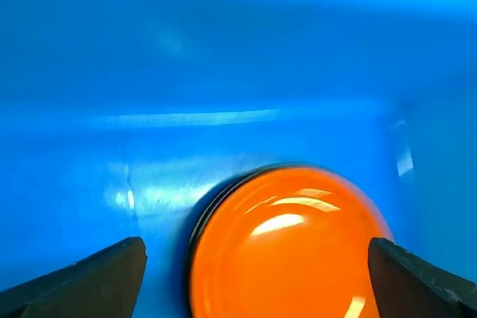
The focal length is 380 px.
### Where would you grab the blue plastic bin at (125,87), its left or right side, to pull it out toward the nearest side edge of the image?
left

### Should a person facing the camera turn left to look at the blue plastic bin at (125,87)?
no

